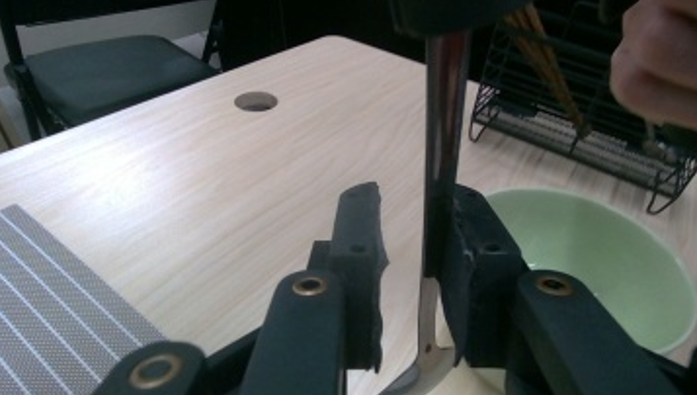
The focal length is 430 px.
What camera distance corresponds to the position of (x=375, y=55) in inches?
24.96

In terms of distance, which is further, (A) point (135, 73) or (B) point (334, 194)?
(A) point (135, 73)

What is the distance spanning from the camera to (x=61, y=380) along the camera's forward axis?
24.0cm

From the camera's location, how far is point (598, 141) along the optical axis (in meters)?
0.452

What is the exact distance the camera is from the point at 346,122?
0.476m

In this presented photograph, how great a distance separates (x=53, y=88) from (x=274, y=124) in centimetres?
74.6

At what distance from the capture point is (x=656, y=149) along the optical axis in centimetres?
40.1

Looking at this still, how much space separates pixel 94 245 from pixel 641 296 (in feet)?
1.189

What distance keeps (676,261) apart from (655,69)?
148 millimetres

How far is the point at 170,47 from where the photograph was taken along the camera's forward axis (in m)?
1.164

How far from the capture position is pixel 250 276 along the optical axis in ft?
0.992

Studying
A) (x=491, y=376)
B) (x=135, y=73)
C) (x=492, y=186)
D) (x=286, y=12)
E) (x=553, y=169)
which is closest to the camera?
(x=491, y=376)

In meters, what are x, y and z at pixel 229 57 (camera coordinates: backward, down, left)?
(-1.220, -0.400, 0.340)

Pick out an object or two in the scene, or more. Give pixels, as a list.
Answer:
- utensil (438,153)

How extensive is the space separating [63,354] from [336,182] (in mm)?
232

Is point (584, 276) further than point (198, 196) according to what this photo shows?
No

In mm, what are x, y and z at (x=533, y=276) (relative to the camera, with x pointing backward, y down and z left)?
(-73, 14, -33)

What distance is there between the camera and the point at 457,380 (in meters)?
0.253
